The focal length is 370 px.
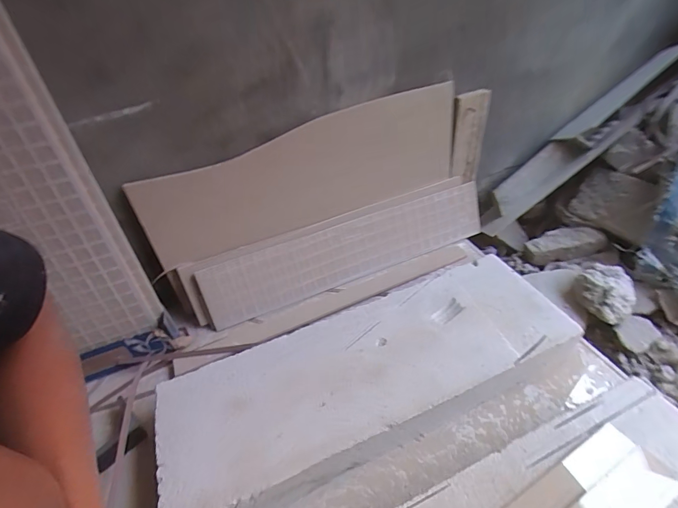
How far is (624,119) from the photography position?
29.97 inches

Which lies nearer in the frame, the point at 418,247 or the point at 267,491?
the point at 267,491

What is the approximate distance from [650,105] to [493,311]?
0.566 meters

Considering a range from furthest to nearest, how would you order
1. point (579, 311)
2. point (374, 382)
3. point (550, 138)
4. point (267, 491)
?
point (550, 138), point (579, 311), point (374, 382), point (267, 491)

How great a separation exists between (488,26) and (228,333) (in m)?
0.769

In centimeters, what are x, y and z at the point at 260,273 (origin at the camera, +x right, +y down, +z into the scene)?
(-14.4, 3.6, 67.7)

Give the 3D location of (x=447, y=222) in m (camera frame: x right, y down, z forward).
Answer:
(0.230, -0.068, 0.780)

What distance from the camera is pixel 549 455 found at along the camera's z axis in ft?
1.351

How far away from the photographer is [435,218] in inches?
30.01

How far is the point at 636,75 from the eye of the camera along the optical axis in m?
0.794

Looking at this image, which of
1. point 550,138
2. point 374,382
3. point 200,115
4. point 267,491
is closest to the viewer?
point 267,491

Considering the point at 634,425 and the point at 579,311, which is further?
the point at 579,311

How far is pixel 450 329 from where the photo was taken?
0.558 meters

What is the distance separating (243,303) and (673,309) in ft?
2.597

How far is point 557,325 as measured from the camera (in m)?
0.536

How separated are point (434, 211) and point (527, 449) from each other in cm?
46.0

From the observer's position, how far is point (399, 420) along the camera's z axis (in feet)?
1.508

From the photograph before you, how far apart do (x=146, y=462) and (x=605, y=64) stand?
44.95 inches

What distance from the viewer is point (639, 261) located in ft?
2.342

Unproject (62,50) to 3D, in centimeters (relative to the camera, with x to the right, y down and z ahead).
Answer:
(-45.1, -33.3, 59.9)

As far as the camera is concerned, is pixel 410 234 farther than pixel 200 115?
Yes

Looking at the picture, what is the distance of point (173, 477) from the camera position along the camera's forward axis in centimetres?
42.8

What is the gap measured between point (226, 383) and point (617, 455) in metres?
0.480
